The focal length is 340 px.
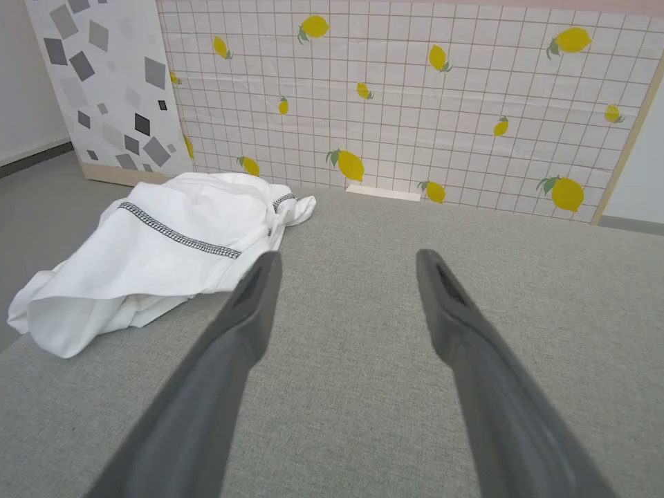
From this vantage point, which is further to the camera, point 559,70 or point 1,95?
point 1,95

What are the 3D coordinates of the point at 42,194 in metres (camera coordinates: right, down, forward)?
(-1.182, -0.222, 1.348)

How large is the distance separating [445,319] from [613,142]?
0.975 metres

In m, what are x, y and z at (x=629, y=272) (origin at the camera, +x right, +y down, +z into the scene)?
(0.309, 0.024, 0.338)

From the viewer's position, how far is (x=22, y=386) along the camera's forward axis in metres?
0.250

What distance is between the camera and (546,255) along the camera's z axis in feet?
1.188

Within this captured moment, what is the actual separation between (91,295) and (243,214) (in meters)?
0.133

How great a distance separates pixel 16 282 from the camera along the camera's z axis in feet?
3.011

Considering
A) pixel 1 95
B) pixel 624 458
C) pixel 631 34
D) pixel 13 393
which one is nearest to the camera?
pixel 624 458

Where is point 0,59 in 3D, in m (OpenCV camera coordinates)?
(-1.372, -0.781, 1.306)

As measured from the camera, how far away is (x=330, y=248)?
37.5cm

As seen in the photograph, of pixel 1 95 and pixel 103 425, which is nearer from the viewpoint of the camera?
pixel 103 425

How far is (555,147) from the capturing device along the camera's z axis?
2.666 feet

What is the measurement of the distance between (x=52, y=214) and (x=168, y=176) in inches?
17.54

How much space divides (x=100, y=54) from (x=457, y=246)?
125.2 cm

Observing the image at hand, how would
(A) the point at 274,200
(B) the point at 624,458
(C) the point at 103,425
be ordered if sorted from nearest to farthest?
(B) the point at 624,458 < (C) the point at 103,425 < (A) the point at 274,200

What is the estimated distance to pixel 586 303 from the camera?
0.298m

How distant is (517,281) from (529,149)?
666 millimetres

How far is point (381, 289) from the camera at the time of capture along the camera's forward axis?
319 mm

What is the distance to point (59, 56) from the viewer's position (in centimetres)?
107.6

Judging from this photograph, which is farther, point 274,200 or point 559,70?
point 559,70

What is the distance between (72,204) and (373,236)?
4.497 ft

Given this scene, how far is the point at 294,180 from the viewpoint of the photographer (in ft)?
3.561
